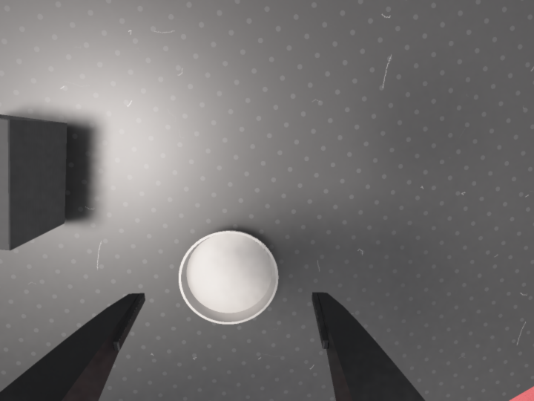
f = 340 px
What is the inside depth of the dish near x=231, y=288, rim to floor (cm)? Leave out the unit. 0.9
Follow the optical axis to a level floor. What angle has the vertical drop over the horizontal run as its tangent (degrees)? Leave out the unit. 78
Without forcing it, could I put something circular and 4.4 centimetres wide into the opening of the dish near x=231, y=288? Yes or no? yes
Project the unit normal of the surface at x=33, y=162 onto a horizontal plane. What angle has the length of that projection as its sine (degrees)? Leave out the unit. 90
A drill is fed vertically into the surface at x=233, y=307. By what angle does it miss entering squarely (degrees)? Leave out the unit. 0
